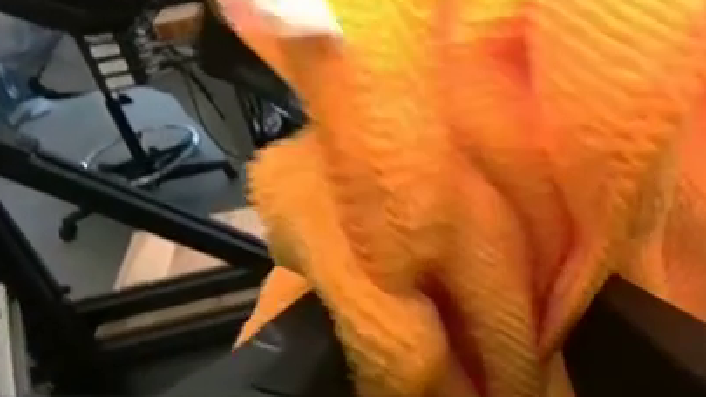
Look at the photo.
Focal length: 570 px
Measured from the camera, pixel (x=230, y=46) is 139 millimeters away.
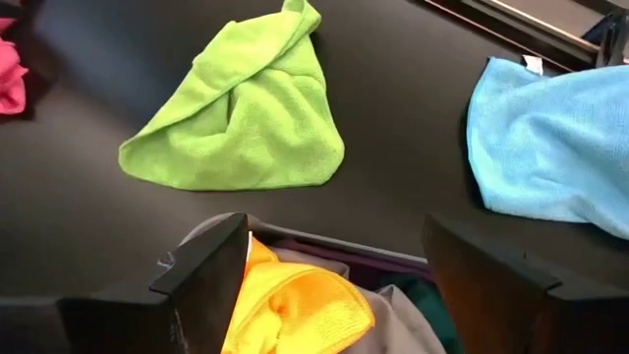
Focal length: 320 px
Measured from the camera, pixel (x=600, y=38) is 353 millimeters away.
